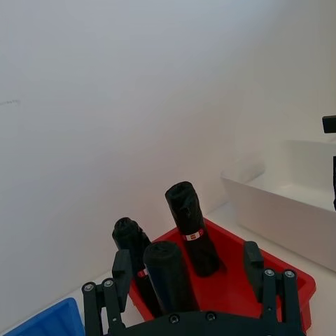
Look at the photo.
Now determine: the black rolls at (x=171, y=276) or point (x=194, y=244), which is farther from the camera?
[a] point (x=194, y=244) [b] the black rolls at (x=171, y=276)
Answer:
a
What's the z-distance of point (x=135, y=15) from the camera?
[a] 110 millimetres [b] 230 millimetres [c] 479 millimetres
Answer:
c
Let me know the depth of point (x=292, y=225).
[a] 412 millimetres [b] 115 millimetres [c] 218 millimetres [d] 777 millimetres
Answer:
a
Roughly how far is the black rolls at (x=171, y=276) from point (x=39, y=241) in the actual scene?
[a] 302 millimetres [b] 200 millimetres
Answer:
a
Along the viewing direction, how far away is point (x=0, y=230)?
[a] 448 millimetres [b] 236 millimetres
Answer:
a
